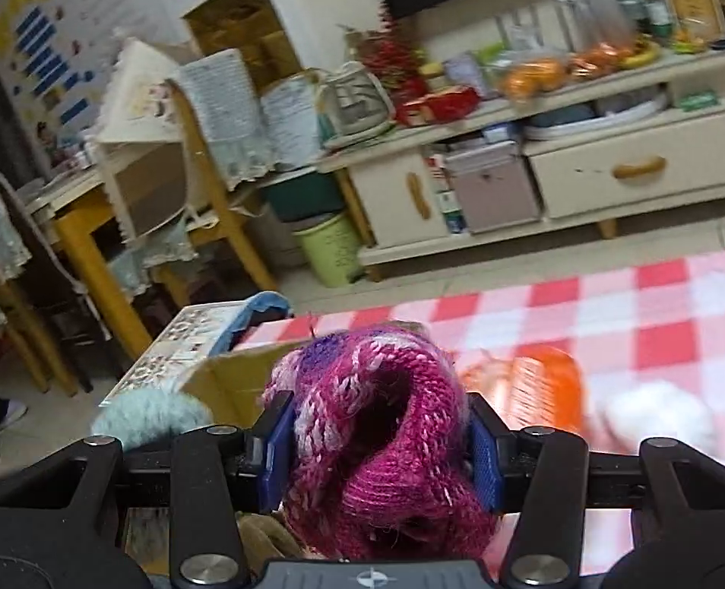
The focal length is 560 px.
Which one is farther, camera-wise: the orange-and-white pack @ [532, 388] or the surface at [124, 212]? -> surface at [124, 212]
How far apart, point to point, are the surface at [174, 216] and the orange-and-white pack @ [532, 388] (m)? Number only. -> 1.68
quick q: the surface at [98, 467] under 0.04 meters from the cam? -> no
